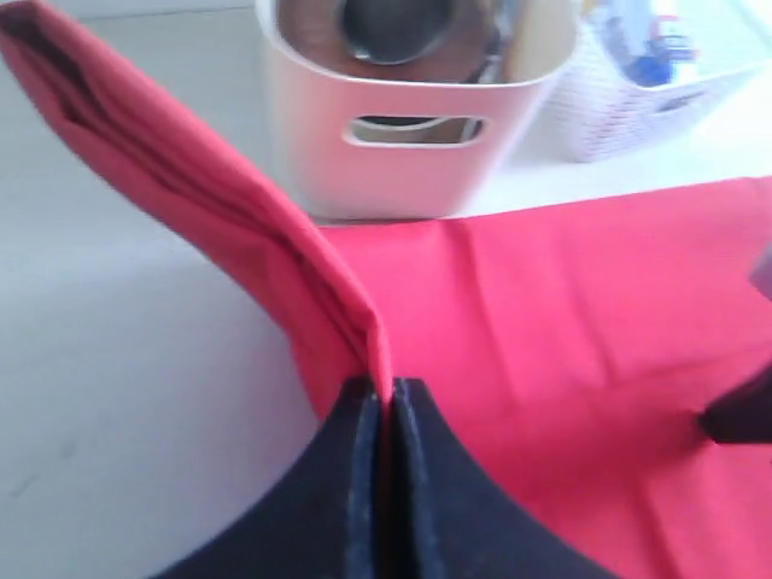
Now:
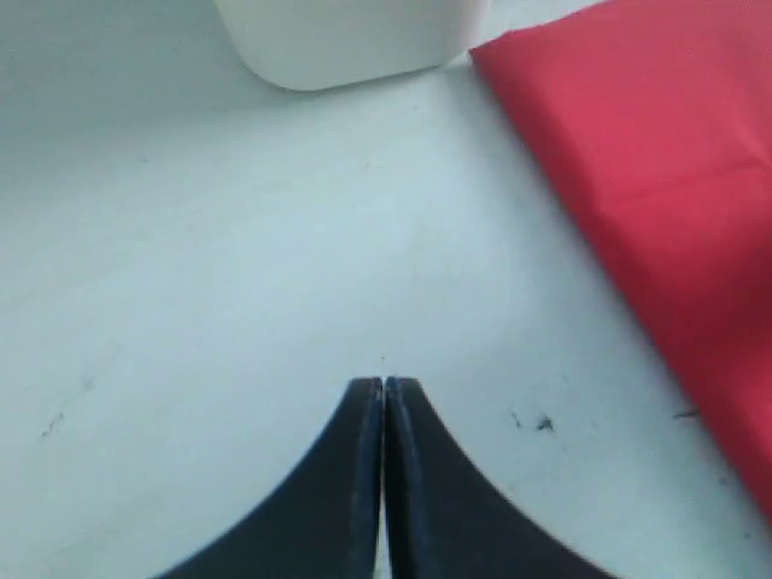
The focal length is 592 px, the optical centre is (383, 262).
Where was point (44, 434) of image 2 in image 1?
[20, 488]
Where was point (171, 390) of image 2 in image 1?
[146, 466]
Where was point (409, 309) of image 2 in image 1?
hidden
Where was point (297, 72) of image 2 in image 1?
[313, 205]
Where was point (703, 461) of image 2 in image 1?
out of view
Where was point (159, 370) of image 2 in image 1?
[138, 446]
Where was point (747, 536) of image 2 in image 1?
out of view
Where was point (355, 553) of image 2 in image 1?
on the gripper
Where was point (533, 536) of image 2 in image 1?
on the gripper
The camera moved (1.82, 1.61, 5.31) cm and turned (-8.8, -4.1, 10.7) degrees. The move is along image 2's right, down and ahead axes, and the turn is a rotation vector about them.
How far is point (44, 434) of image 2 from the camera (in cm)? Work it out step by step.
Same point in image 1: (20, 488)
Lens distortion: small
With the camera's turn undone = (20, 488) rotated by (8.8, 4.1, -10.7) degrees = (128, 436)
Parallax in x = 128 - 44 = 84 px
Pixels from centre = 128 - 383 = -255 px
Depth = (focal length * move right - pixels from centre * move ahead) / parallax = (592 * 1.82 - (-255) * 5.31) / 84 = (1077.44 - (-1354.05)) / 84 = 2431.49 / 84 = 28.9 cm
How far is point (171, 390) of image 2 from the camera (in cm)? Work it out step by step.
Same point in image 1: (146, 466)
Lens distortion: small
With the camera's turn undone = (146, 466) rotated by (8.8, 4.1, -10.7) degrees = (233, 399)
Parallax in x = 233 - 171 = 62 px
Pixels from centre = 233 - 383 = -150 px
Depth = (focal length * move right - pixels from centre * move ahead) / parallax = (592 * 1.82 - (-150) * 5.31) / 62 = (1077.44 - (-796.5)) / 62 = 1873.94 / 62 = 30.2 cm
